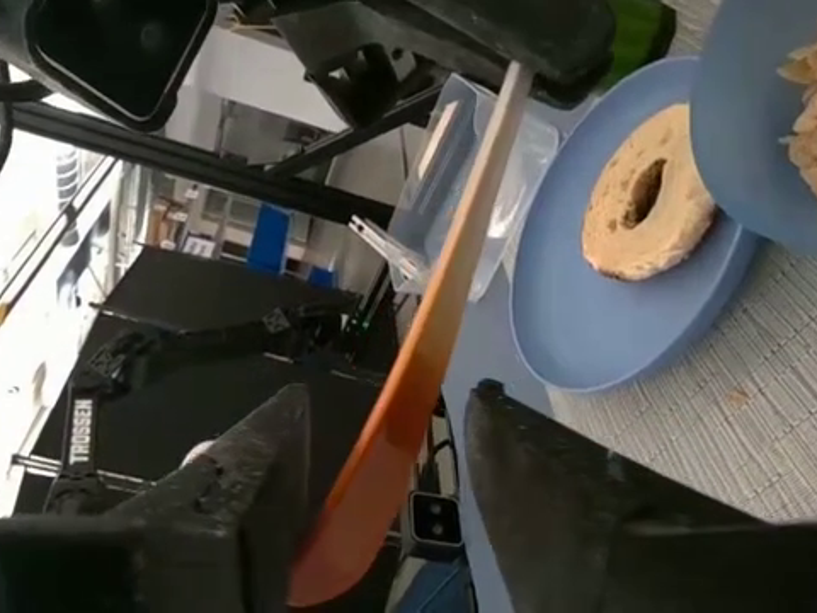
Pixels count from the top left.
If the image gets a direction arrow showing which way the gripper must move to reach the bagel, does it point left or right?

Right

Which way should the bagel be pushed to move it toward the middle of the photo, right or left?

Left

